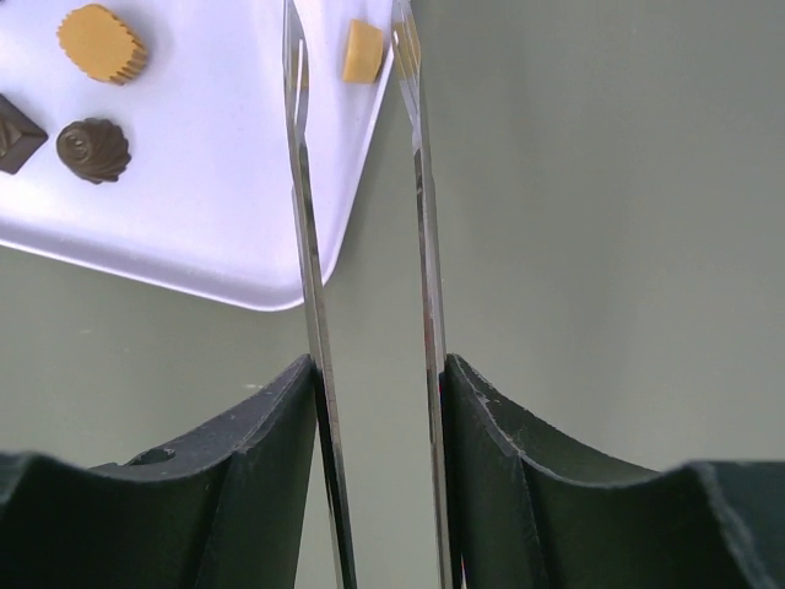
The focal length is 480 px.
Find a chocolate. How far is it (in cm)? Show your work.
Position in the image: (91, 146)
Edge pixels: (80, 177), (108, 121)
Size in the image = sqrt((108 - 80)**2 + (177 - 121)**2) = 63 px
Actual size ~ 2.9 cm
Distance from the camera = focal length * actual size / size in the image = 480 * 2.9 / 63 = 22.1 cm
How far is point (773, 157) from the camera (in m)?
0.260
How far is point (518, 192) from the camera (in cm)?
25.1
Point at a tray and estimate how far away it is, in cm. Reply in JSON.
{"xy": [198, 217], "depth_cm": 23.7}
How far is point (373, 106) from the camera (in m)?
0.230
